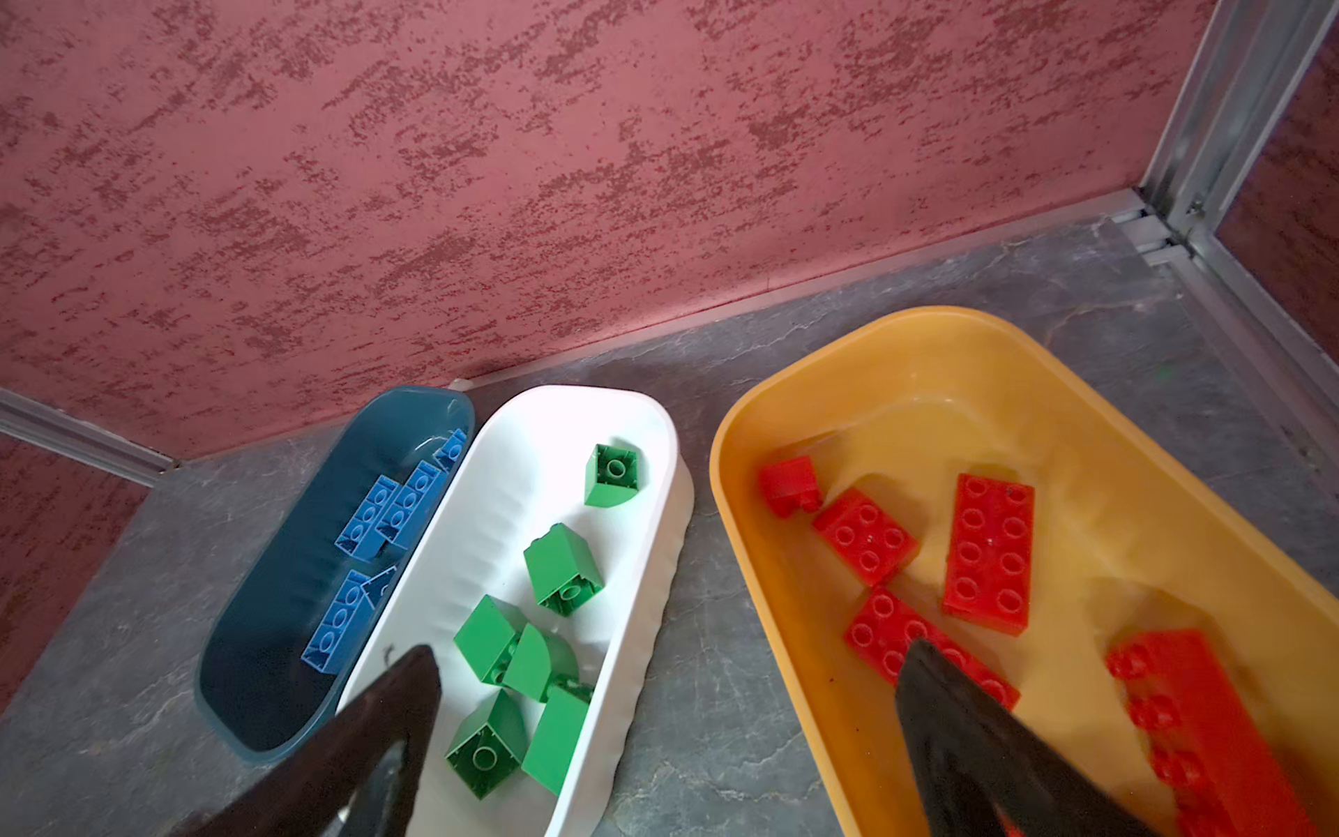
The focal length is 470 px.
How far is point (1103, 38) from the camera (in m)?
0.268
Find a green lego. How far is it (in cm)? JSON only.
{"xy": [565, 579], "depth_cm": 28.6}
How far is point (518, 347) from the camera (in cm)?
48.5
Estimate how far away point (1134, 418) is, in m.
0.242
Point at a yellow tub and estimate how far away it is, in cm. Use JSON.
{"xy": [936, 393], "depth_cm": 27.9}
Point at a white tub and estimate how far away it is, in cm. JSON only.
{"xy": [518, 486], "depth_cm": 36.3}
